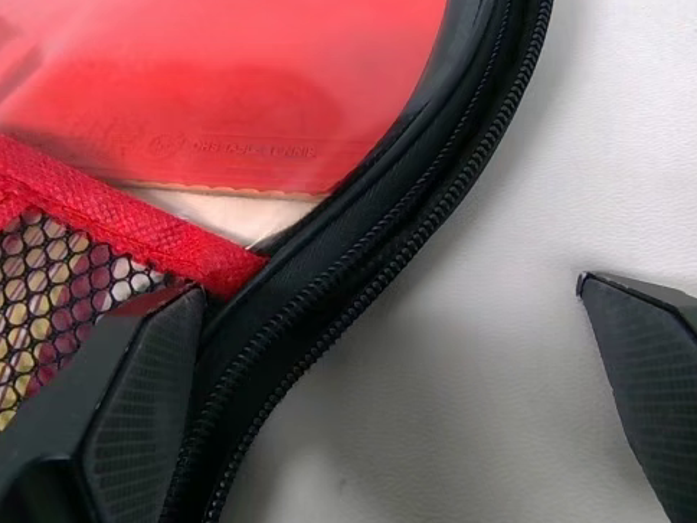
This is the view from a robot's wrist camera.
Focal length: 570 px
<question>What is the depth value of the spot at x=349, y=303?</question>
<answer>10 cm</answer>
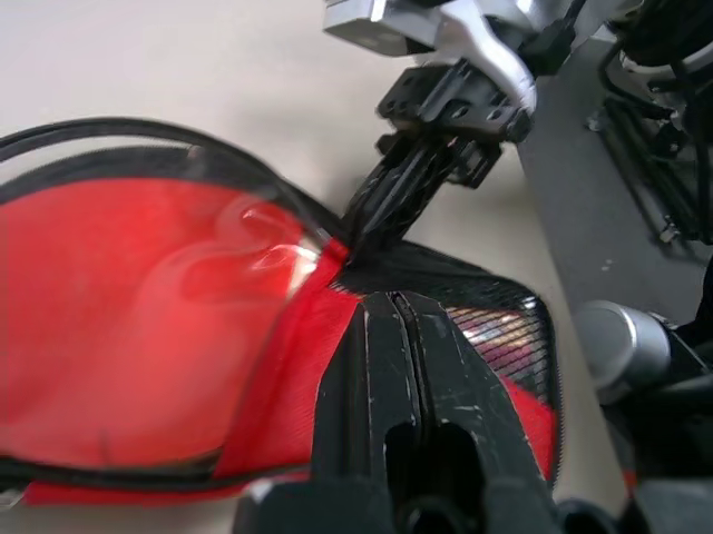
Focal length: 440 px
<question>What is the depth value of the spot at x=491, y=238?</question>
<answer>26 cm</answer>
